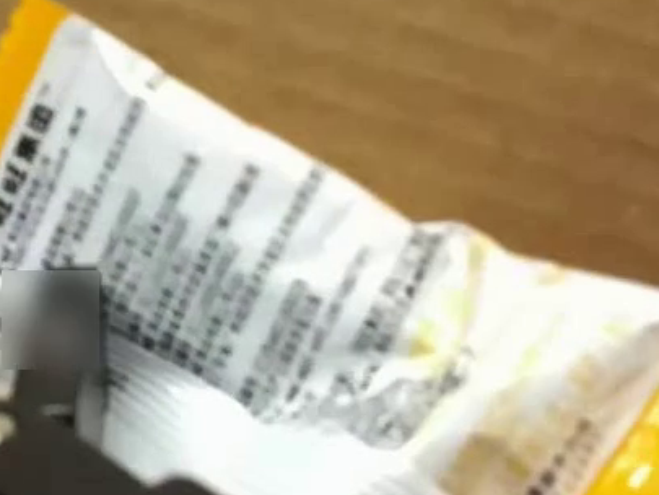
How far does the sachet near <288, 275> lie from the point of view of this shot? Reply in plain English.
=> The depth is 14.8cm.
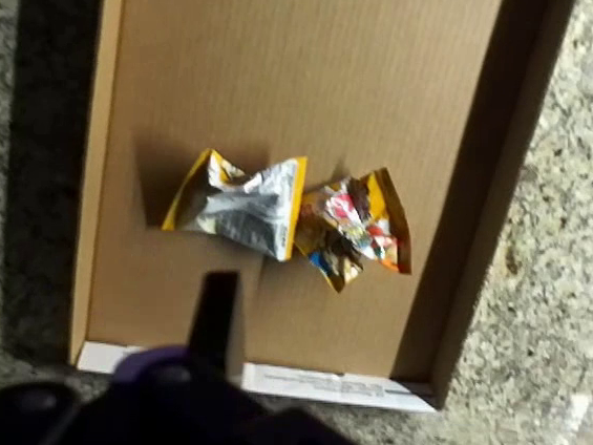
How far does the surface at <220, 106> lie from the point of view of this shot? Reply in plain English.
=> The depth is 59.8cm.
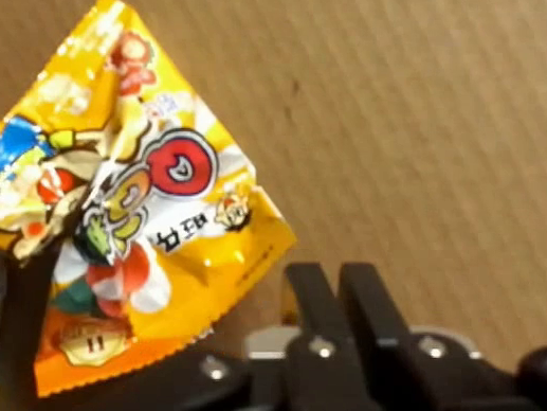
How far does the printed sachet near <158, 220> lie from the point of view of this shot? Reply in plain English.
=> The depth is 21.8cm.
